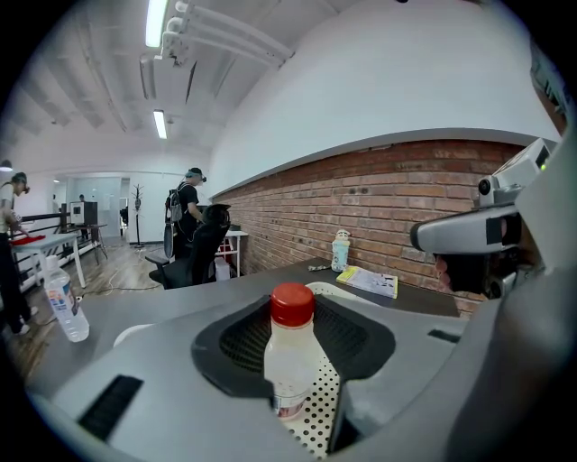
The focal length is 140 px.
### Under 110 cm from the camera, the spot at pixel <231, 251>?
no

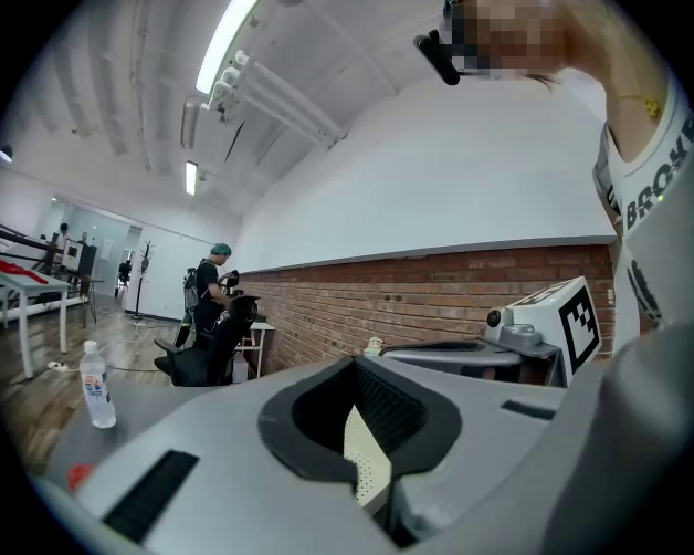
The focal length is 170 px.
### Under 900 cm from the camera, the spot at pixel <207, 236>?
yes

